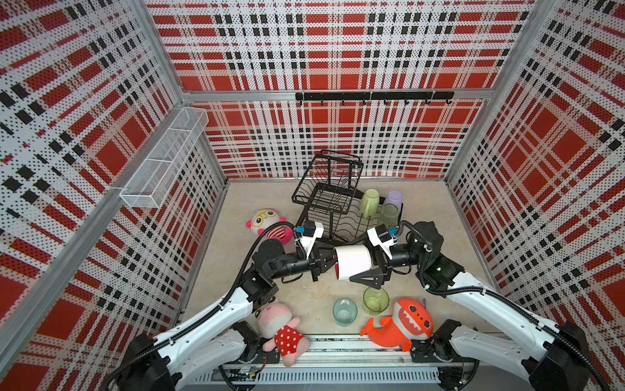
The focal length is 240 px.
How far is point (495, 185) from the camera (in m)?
0.94
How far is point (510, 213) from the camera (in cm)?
86.5
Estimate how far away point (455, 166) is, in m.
1.17
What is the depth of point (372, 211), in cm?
103.3
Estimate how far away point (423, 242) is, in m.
0.53
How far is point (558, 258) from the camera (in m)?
0.68
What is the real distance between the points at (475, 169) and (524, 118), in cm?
30.2
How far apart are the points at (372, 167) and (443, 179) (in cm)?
38.2
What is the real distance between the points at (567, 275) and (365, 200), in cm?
64.4
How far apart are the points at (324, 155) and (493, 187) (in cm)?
69.3
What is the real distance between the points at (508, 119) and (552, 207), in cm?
36.1
